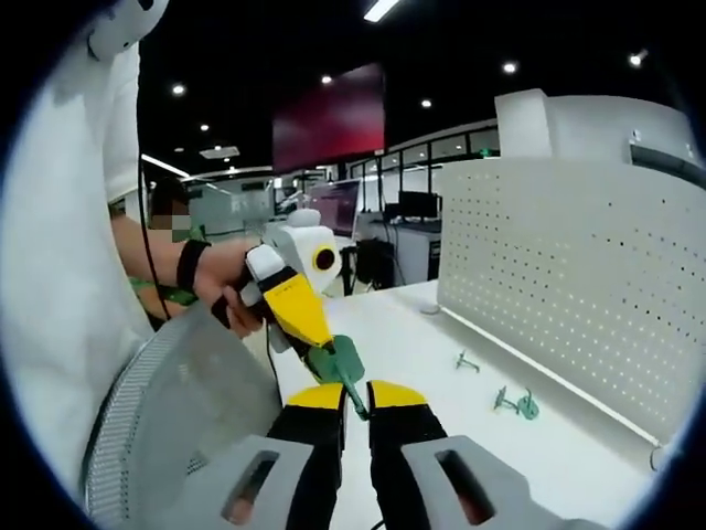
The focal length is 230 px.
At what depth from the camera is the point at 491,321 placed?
0.430m

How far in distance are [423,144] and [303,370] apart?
512.5 cm

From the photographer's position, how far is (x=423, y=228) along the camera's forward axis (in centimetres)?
252.7

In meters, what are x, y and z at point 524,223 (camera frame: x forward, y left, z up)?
(0.331, -0.298, 0.088)

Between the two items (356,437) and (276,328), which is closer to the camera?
(276,328)

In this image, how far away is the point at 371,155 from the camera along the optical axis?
0.654m

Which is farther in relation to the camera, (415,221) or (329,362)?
(415,221)

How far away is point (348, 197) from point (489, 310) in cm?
63.6

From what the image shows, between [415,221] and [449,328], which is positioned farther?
[415,221]

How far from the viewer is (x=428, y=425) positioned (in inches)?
2.59

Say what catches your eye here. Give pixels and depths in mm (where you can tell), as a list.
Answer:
- white tabletop [463, 331]: 473 mm
- hook assembly [355, 394]
- white perforated pegboard panel [574, 265]

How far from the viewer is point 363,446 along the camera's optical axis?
22.6 centimetres

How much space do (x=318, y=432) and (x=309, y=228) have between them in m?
0.199

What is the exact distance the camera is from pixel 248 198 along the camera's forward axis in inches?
200.86

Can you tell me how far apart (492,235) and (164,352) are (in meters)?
0.545

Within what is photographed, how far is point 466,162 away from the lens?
1.409ft

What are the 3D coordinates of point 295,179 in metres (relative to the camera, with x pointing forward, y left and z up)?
(5.063, 1.458, 2.205)

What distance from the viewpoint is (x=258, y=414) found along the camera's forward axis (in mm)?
237
